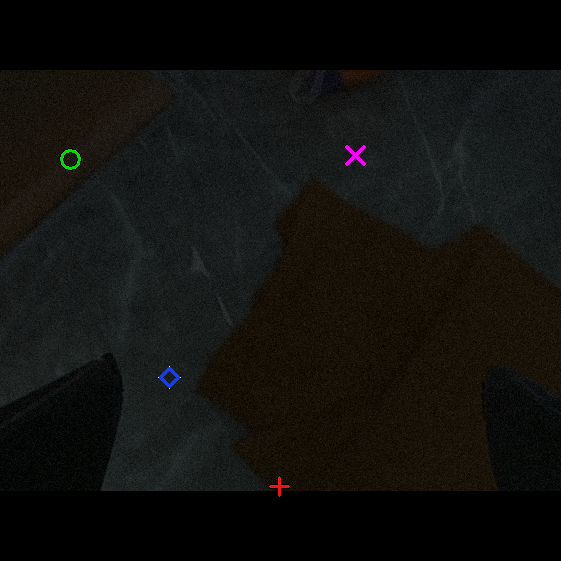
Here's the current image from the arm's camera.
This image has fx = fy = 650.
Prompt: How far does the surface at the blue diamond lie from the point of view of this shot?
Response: 16.0in.

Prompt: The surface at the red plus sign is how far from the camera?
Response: 13.9in.

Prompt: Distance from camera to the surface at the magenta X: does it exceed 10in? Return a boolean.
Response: True

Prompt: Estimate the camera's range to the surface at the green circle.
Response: 17.8in.

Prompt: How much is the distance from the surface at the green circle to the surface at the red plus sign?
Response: 10.3in.

